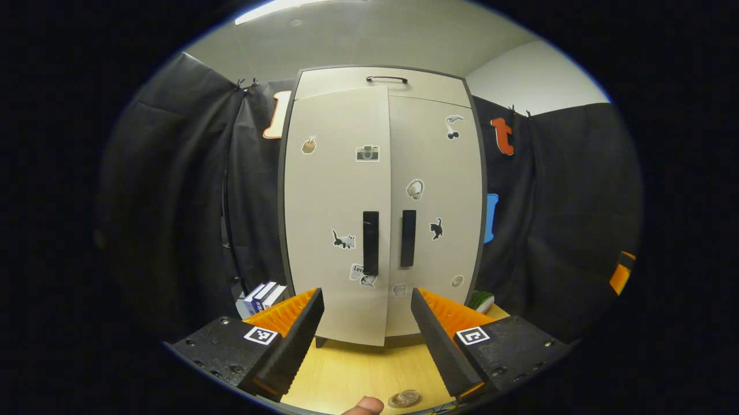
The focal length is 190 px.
Prompt: Please tell me the depth of the cabinet at pixel (381, 213) as seen from the camera. Report lengths in millimetres. Return JSON.
Response: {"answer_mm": 356}

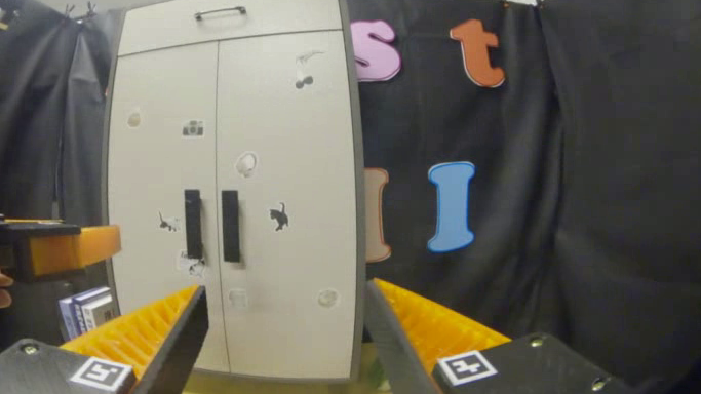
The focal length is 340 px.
Prompt: Please tell me the depth of pixel (383, 63) as seen from the camera. Report lengths in millimetres. Return JSON.
Response: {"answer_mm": 950}

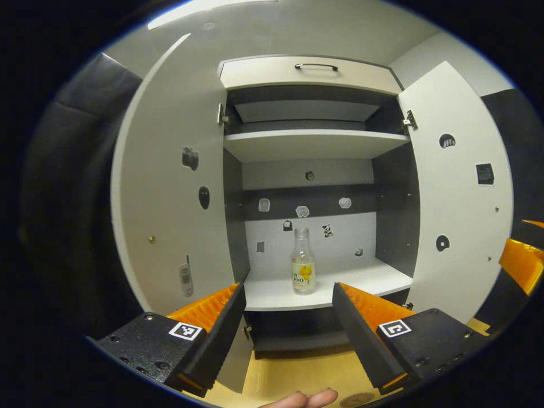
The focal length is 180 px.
Prompt: Please tell me the depth of the bottle at pixel (303, 262) as seen from the camera. Report lengths in millimetres. Return JSON.
Response: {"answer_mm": 418}

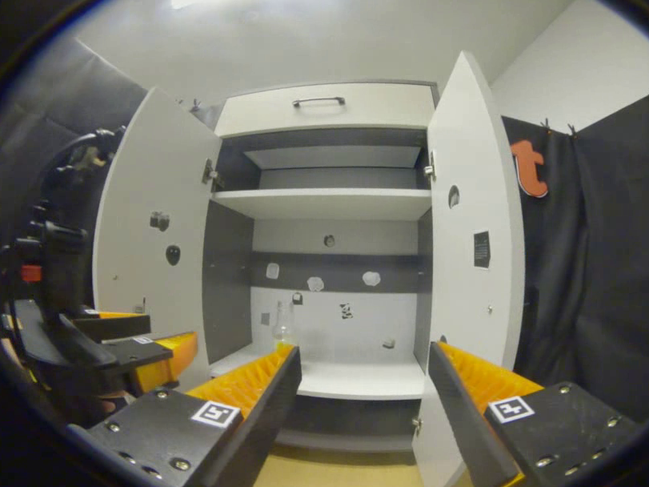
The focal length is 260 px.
Prompt: Please tell me the depth of pixel (254, 76) as seen from the camera. Report lengths in millimetres. Return JSON.
Response: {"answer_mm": 1917}

